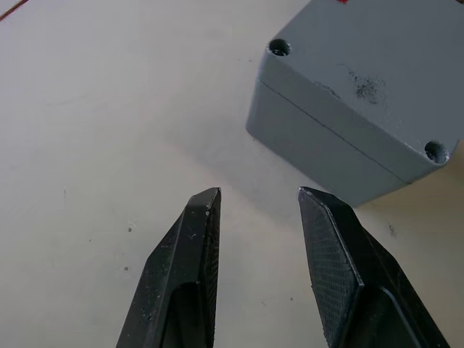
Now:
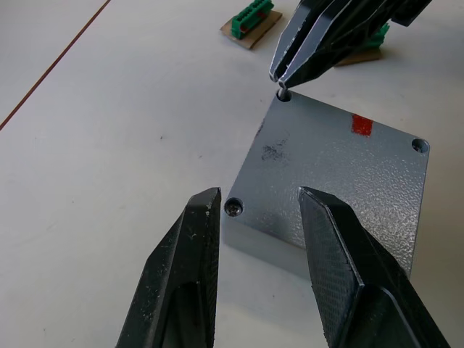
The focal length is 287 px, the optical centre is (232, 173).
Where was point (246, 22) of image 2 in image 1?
out of view
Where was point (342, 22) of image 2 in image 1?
out of view
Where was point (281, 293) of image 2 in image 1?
hidden
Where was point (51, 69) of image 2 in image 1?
out of view
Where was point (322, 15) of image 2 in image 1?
out of view
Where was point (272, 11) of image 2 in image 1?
out of view
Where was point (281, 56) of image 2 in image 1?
out of view
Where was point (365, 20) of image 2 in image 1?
out of view
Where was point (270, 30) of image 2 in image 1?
out of view
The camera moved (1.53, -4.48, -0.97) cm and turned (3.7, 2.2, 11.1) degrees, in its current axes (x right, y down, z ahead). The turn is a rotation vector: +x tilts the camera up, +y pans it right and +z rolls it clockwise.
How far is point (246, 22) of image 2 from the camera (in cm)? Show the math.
Match in image 1: out of view, so can't triangulate
Estimated depth ≈ 21.6 cm
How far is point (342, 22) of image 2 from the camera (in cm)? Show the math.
Match in image 1: out of view, so can't triangulate
Estimated depth ≈ 11.4 cm
